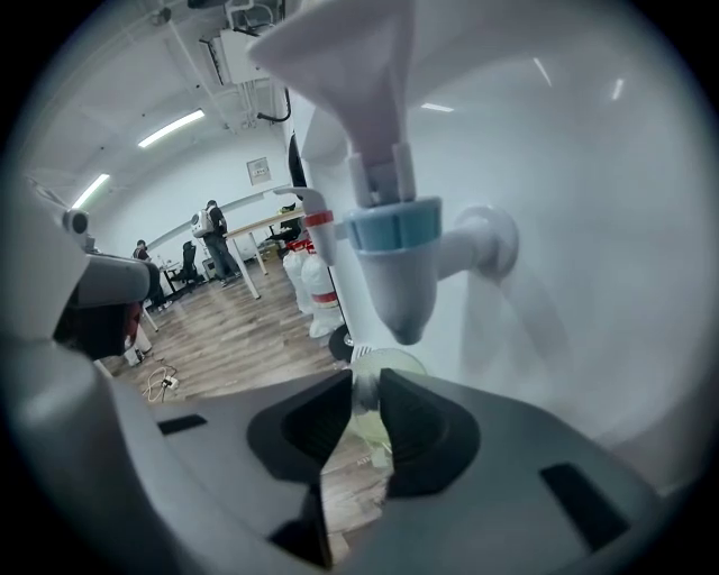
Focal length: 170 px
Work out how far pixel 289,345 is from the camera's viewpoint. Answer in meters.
1.032
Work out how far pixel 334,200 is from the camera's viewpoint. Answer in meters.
0.187
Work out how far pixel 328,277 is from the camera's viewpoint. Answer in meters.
0.979
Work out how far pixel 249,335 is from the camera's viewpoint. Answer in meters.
1.198
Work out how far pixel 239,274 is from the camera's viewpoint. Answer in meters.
2.826
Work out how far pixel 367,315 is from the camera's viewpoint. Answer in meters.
0.242
